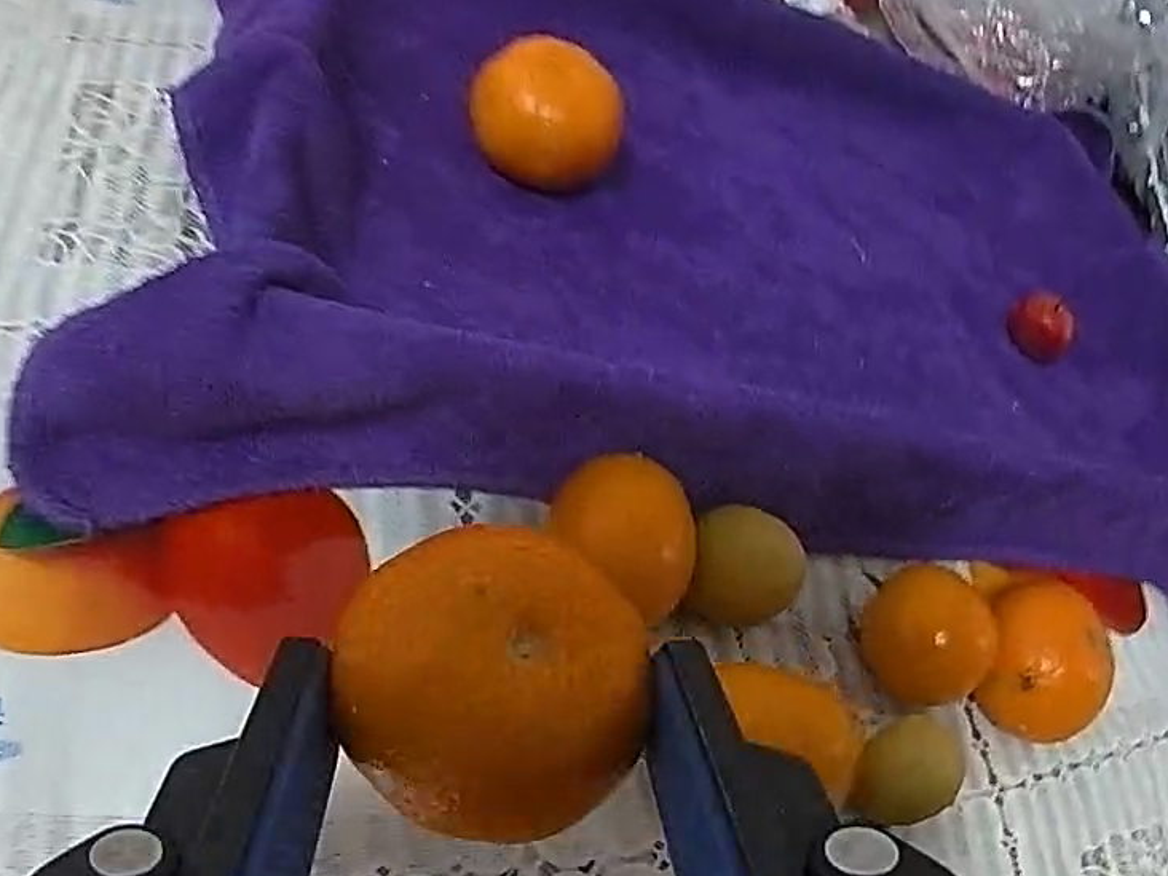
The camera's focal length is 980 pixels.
Query: Which side of the image centre is crowded by the purple towel at (776, 299), right or left?
Result: right
Query: If the photo were rotated a quarter turn clockwise, would the purple towel at (776, 299) end up nearer the top or bottom?
Result: bottom
